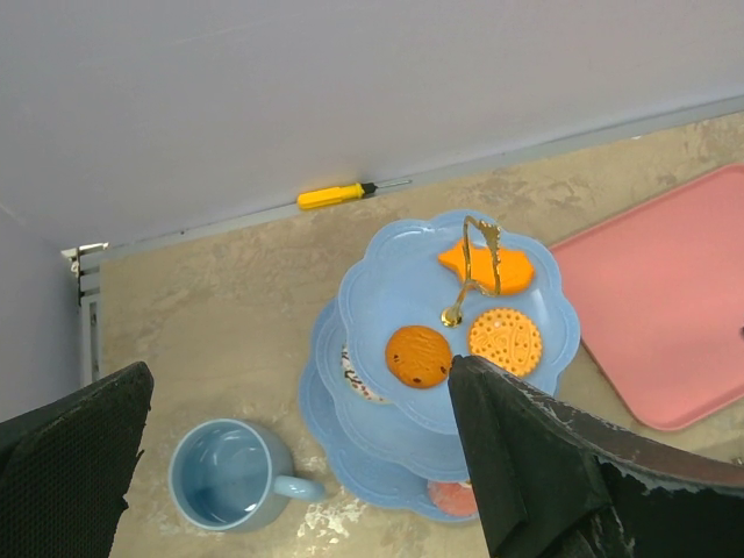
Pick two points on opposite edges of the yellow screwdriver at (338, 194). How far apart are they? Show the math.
Actual size ≈ 14.4 cm
Opposite edges: (298, 203), (408, 179)
Apparent size = √((408 − 298)² + (203 − 179)²) = 113 px
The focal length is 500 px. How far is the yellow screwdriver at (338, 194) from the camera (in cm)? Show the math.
Depth = focal length × actual size / apparent size = 500 × 14.4 / 113 = 63.7 cm
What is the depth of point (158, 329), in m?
0.574
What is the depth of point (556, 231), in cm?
58.2
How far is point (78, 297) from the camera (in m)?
0.627
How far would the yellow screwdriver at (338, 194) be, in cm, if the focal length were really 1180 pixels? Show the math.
Depth = focal length × actual size / apparent size = 1180 × 14.4 / 113 = 150.4 cm
